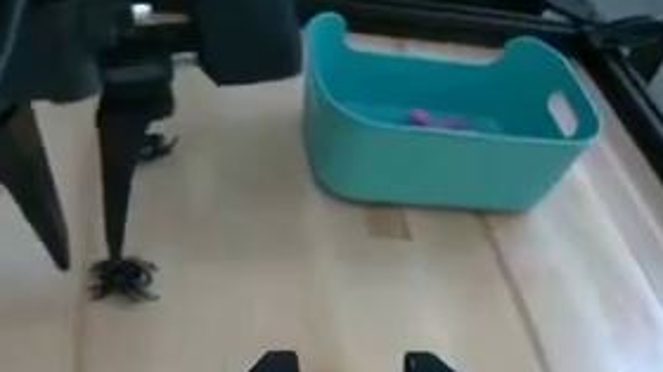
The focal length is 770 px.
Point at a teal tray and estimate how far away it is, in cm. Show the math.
Location: (481, 164)
Opposite edges: (307, 103), (594, 138)
Size in pixels = √((594 − 307)² + (138 − 103)²) = 289 px
Actual size ≈ 15.4 cm
Depth = focal length × actual size / size in pixels = 770 × 15.4 / 289 = 41.0 cm
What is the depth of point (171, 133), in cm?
42.2
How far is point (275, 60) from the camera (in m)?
0.278
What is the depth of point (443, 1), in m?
0.577
